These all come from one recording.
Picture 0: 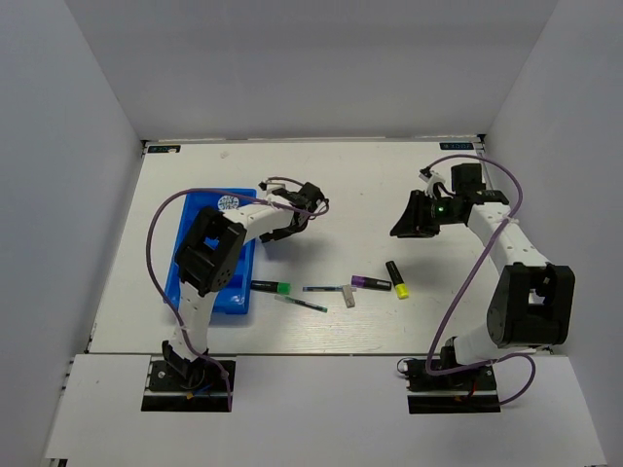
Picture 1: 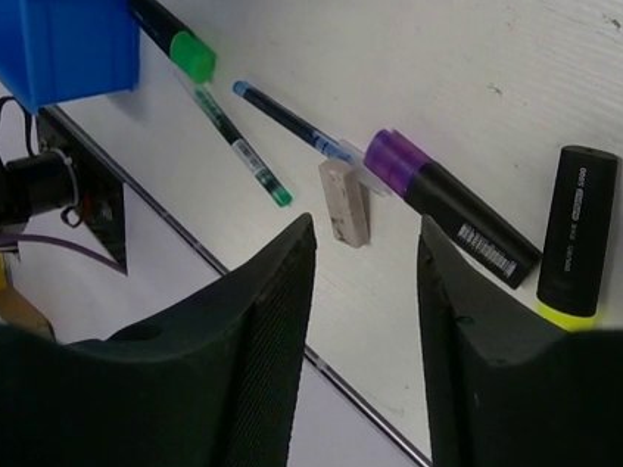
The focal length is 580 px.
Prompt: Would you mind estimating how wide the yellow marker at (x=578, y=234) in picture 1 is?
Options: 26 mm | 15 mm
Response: 26 mm

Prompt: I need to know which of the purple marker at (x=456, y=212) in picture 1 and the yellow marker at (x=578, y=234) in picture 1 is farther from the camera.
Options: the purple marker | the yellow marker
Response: the purple marker

